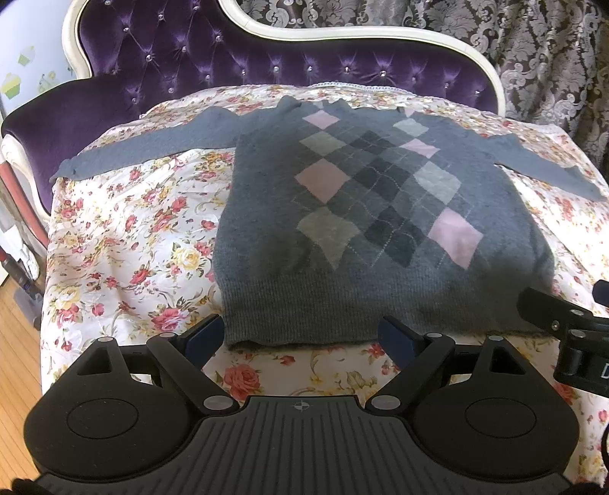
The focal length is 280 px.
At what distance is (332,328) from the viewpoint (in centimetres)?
18.7

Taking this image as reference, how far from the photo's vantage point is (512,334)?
0.548 ft

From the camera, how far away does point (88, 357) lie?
69 mm

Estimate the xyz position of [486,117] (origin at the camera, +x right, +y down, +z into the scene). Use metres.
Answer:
(0.457, -0.335, 0.527)

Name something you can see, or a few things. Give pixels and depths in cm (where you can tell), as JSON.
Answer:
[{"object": "floral cover", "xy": [121, 244], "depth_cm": 28.3}, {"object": "small grey sweater", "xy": [381, 213], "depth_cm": 26.7}, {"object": "wooden floor", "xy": [15, 365]}]

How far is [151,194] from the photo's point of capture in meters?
0.336

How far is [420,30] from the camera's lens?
51.1 centimetres

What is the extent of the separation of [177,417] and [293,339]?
134 mm

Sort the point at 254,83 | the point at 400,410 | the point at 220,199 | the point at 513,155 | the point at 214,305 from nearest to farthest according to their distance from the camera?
the point at 400,410 → the point at 214,305 → the point at 220,199 → the point at 513,155 → the point at 254,83

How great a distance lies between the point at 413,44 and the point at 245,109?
468 mm

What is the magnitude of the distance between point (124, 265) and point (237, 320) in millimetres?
146

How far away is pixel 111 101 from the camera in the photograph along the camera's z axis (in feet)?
1.650

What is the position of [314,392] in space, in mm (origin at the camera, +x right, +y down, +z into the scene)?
(8, 86, 161)

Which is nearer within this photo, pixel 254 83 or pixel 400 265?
pixel 400 265

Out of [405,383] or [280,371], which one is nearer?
[405,383]

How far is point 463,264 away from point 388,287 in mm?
78

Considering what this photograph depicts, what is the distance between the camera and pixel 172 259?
0.243 meters

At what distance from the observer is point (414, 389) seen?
0.064 m
